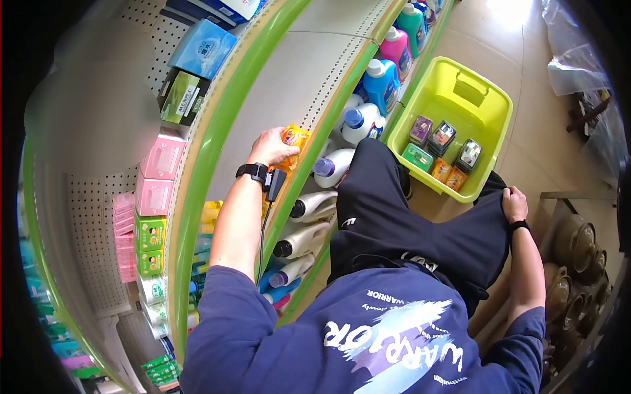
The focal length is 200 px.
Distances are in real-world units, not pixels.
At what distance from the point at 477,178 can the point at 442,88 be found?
1.472ft

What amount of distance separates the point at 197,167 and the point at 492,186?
84.1cm

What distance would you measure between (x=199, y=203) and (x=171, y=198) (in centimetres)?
7.8

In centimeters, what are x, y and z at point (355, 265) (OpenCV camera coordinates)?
(5.8, 12.1, 39.6)

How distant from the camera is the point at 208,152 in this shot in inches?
9.28

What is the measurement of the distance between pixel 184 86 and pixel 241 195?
0.212 metres

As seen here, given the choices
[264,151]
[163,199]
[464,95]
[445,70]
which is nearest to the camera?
[163,199]

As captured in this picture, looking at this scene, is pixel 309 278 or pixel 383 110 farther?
pixel 309 278

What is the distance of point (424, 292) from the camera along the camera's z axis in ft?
0.872

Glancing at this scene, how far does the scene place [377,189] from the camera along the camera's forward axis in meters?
0.441

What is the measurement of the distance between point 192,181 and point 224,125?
0.092 m

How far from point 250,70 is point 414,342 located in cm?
40.6

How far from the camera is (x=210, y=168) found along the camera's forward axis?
0.247 meters

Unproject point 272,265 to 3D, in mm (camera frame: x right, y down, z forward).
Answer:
(-264, 293, 939)

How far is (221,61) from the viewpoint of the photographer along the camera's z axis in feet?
0.703

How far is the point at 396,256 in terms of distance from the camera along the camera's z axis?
0.380m

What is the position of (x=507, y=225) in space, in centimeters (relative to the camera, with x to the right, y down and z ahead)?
(44.2, 4.6, 34.3)

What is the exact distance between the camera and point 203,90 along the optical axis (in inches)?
8.92

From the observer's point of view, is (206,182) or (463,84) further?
(463,84)

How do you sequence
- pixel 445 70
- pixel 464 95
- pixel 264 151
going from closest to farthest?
pixel 264 151, pixel 445 70, pixel 464 95

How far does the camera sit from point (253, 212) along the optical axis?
35.0 cm

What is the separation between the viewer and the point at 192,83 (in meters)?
0.202

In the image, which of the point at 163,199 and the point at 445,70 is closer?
the point at 163,199
